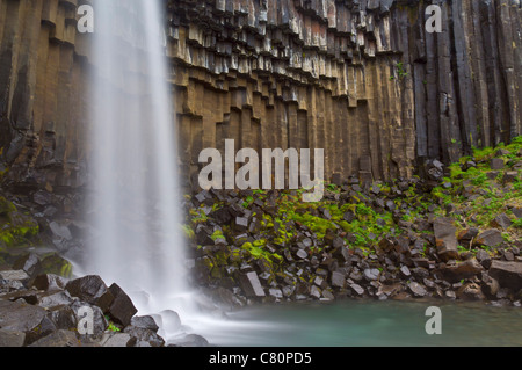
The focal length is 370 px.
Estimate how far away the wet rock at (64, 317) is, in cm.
433.6
